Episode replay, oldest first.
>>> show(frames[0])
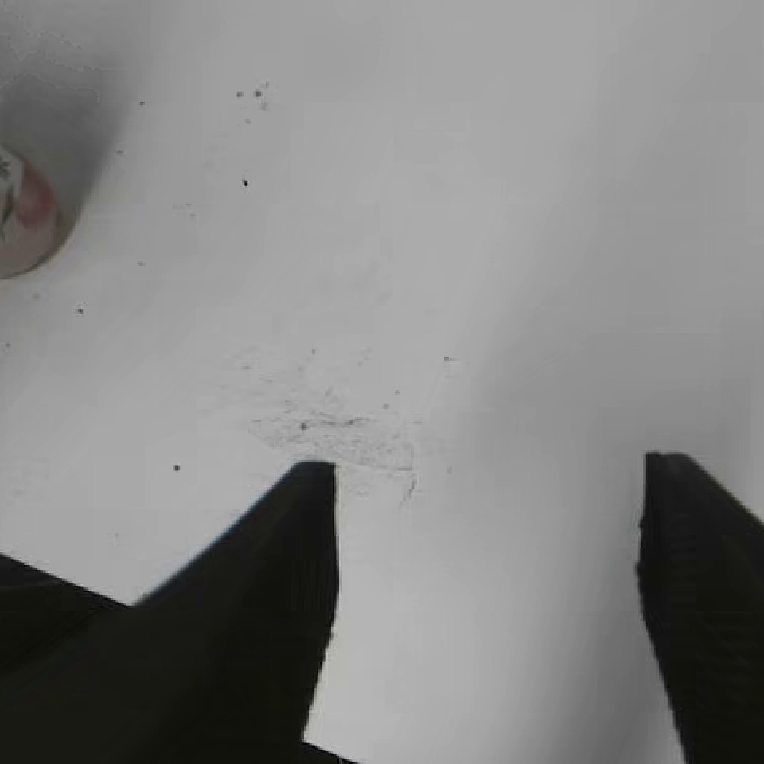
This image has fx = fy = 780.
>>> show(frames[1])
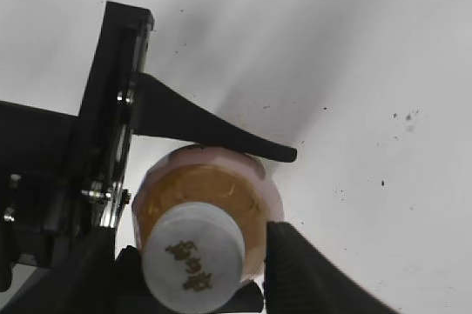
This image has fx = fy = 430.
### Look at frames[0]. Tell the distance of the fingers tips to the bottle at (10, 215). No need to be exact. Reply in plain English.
The bottle at (10, 215) is 13 in away.

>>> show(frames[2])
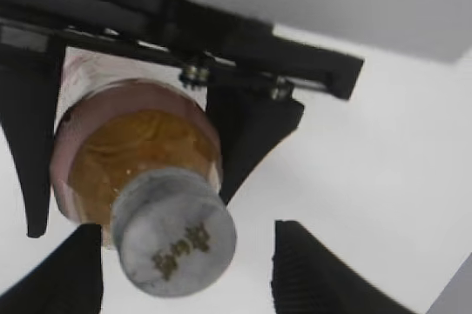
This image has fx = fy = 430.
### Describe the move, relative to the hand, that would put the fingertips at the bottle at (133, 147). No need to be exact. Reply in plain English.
About 1 in left, 1 in up and 0 in forward.

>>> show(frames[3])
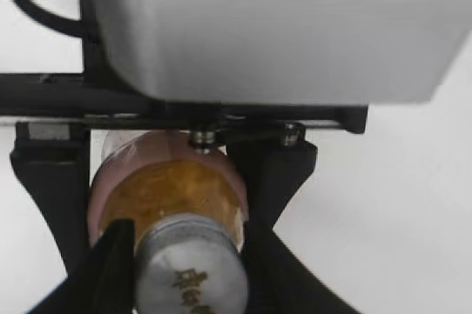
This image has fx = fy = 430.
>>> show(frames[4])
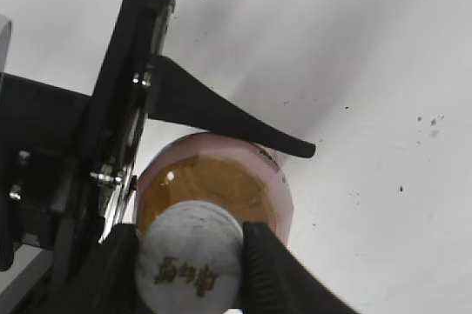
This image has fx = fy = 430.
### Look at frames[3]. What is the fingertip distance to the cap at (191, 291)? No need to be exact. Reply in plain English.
The cap at (191, 291) is 1 in away.

